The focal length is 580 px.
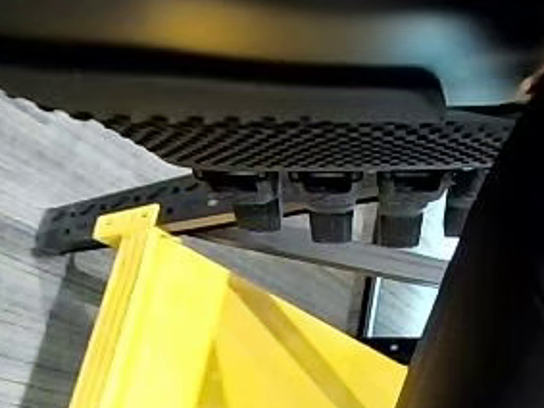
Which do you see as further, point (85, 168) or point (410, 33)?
point (85, 168)

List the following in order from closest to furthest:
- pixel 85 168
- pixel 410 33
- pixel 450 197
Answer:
1. pixel 410 33
2. pixel 450 197
3. pixel 85 168

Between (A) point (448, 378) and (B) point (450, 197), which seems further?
(B) point (450, 197)

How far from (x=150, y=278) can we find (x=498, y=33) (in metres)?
0.503

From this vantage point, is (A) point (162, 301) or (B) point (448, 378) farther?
(A) point (162, 301)

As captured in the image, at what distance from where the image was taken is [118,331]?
513 mm

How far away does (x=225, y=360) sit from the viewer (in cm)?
57.4

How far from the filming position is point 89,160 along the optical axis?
711mm

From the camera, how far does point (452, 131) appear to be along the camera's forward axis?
8.7 centimetres

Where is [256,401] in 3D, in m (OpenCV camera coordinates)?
(-0.016, 0.203, 0.593)

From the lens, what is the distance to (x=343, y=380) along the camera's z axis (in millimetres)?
692

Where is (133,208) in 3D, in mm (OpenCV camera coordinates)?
(-124, 7, 571)

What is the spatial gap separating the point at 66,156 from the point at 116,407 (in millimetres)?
309

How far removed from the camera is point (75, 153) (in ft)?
2.308

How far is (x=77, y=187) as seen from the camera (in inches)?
27.43

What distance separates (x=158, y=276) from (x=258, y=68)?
0.493m

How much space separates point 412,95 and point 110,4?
0.095 ft

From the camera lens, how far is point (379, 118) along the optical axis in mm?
70

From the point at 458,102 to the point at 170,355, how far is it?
0.505 m

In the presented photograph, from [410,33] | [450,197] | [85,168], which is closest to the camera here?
[410,33]

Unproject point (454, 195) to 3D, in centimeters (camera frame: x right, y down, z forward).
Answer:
(5.1, -0.3, 15.8)

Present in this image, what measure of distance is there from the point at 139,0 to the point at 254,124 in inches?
1.22

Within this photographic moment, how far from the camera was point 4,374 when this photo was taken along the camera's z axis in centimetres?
61.3
